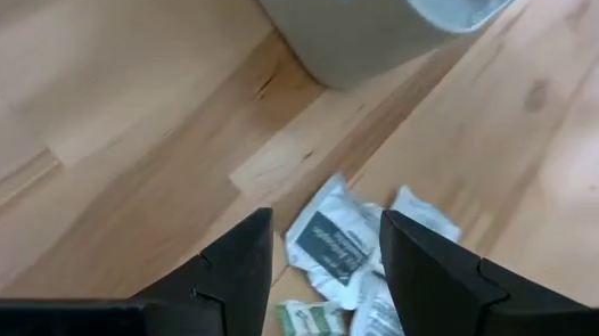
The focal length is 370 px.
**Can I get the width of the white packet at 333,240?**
1.9 in

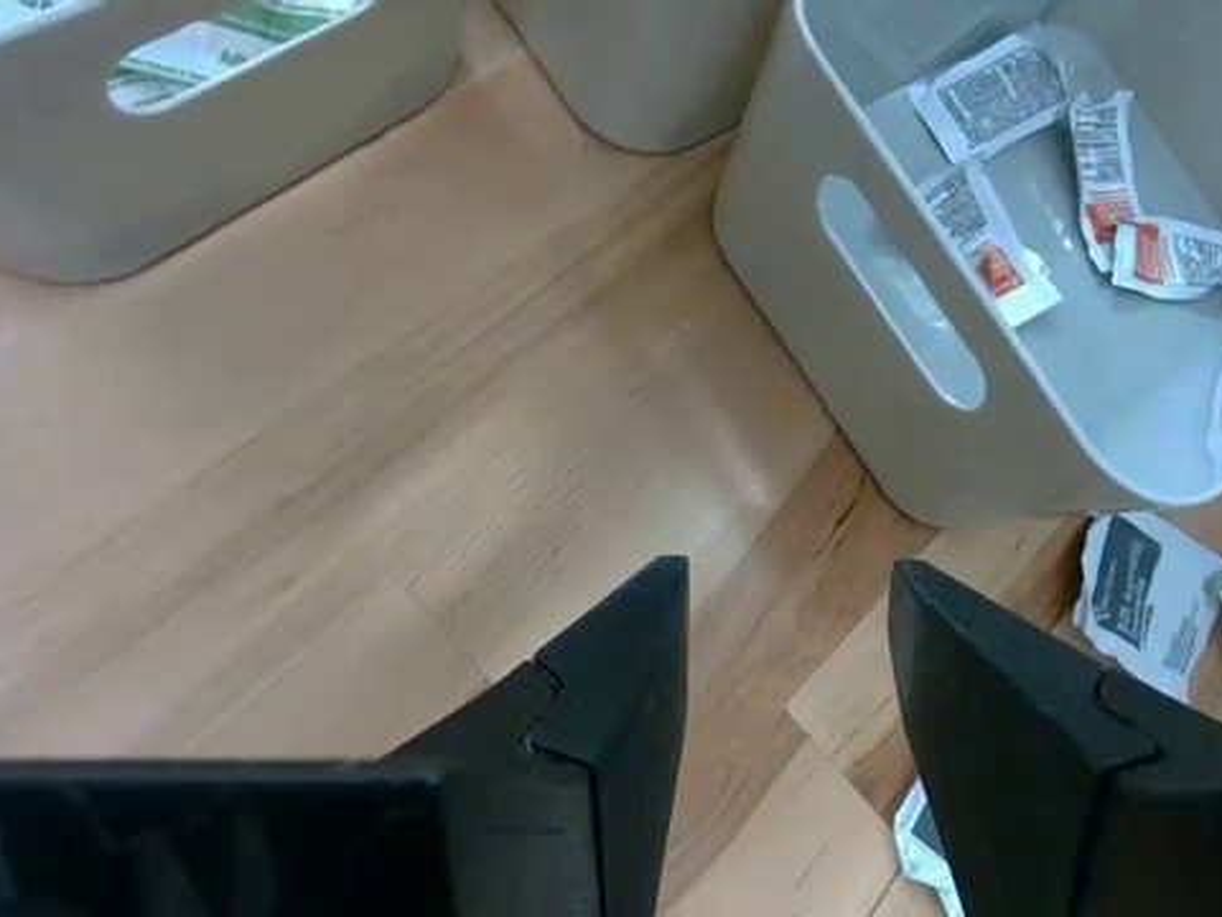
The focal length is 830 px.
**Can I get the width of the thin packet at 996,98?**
1.2 in

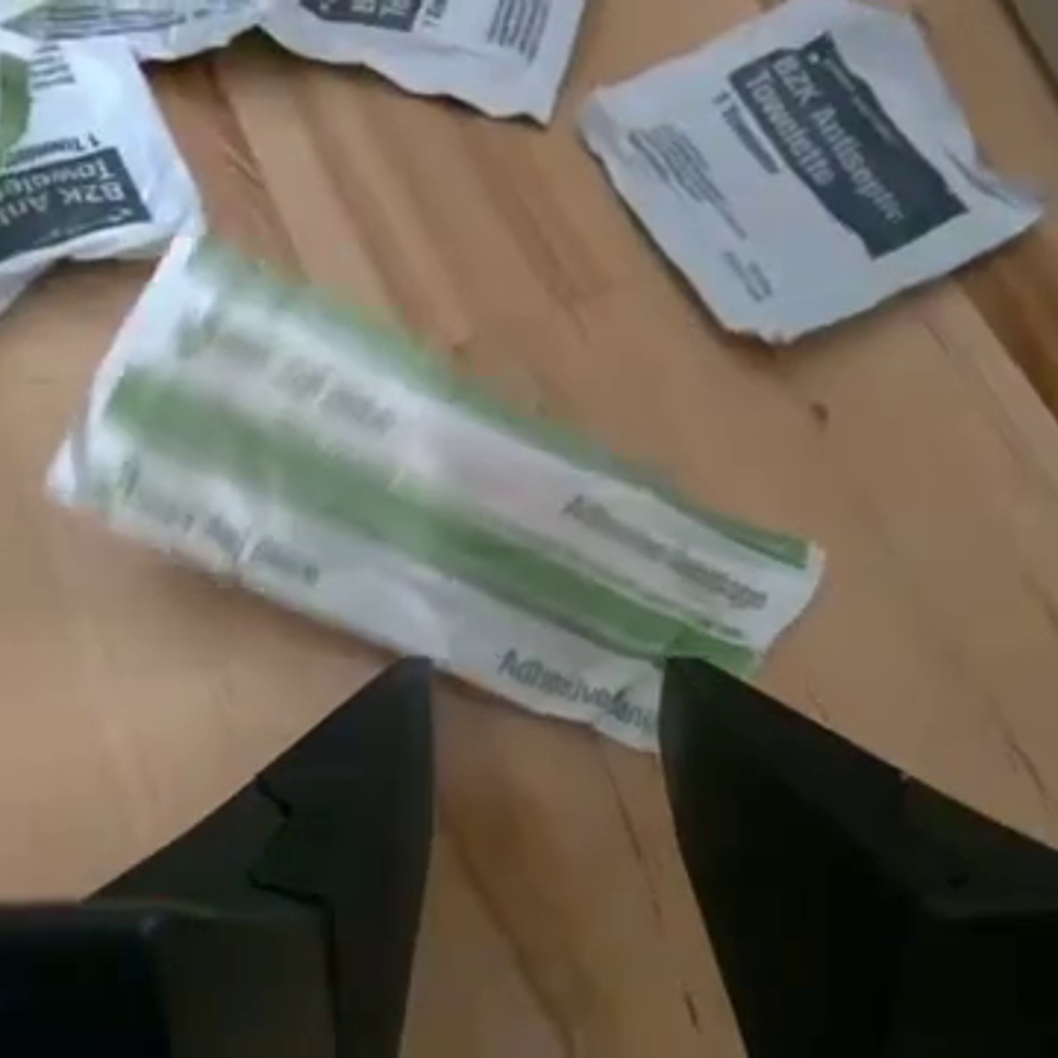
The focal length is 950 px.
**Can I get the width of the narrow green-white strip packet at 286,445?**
1.2 in

